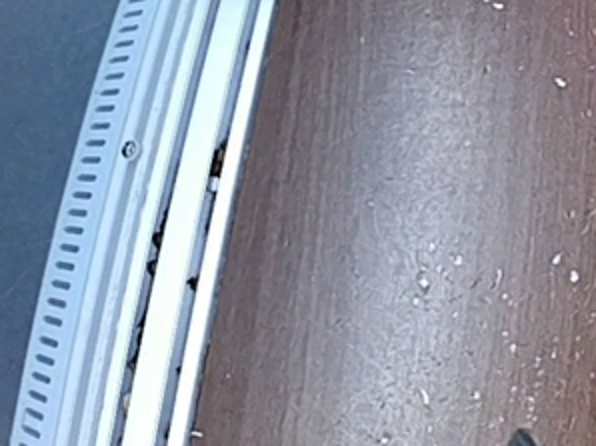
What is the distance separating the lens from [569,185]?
10.08 inches

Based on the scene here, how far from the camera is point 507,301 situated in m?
0.258

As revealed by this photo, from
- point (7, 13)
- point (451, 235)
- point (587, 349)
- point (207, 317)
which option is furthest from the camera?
point (7, 13)

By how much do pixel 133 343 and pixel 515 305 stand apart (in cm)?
19.5

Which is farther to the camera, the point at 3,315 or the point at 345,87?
the point at 3,315

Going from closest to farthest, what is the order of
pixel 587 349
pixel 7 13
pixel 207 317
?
pixel 587 349, pixel 207 317, pixel 7 13

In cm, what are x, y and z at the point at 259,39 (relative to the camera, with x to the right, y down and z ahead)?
(-2.1, -9.9, 35.8)

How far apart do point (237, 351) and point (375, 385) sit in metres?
0.071

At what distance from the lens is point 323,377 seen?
29.0cm

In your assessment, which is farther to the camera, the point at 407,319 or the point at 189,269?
the point at 189,269

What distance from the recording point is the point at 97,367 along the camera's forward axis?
13.78 inches

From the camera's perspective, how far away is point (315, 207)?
0.314m

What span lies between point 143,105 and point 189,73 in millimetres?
35

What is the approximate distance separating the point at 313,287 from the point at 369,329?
3.4cm

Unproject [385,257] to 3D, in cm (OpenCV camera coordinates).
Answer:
(3.7, 1.5, 29.0)

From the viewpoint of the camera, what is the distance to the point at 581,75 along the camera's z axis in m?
0.264

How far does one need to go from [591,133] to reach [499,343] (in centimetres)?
9.2

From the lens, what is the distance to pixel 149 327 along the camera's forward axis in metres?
0.344

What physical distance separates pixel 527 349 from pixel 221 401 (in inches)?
5.59

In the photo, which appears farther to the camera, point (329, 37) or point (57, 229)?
point (57, 229)

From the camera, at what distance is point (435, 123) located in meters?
0.294

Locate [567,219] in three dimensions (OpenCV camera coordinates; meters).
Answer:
(0.106, 0.000, 0.254)

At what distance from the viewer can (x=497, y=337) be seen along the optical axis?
0.842 ft
